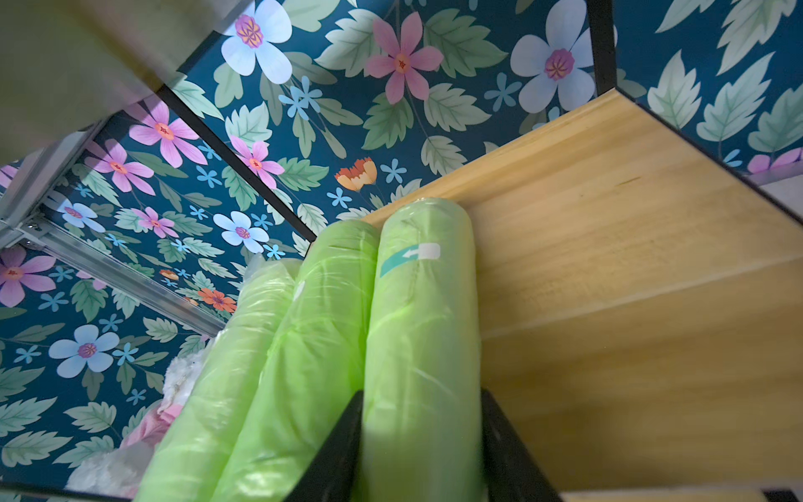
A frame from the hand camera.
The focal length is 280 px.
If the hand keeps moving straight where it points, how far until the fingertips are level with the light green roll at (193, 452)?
around 6 mm
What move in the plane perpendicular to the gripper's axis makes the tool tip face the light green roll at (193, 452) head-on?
94 mm left and 39 mm down
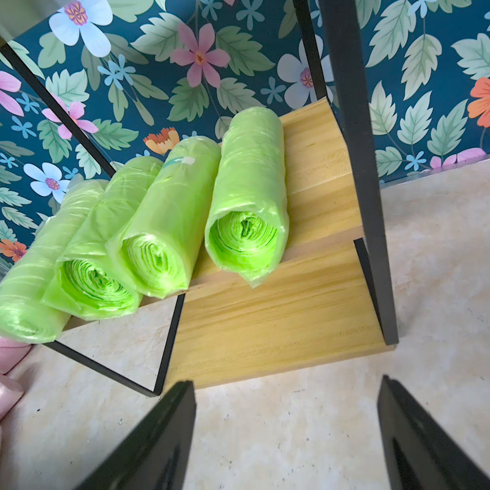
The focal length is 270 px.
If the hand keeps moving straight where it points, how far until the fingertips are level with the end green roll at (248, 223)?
around 92 mm
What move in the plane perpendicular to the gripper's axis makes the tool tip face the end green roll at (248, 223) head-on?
20 mm left and 21 mm up
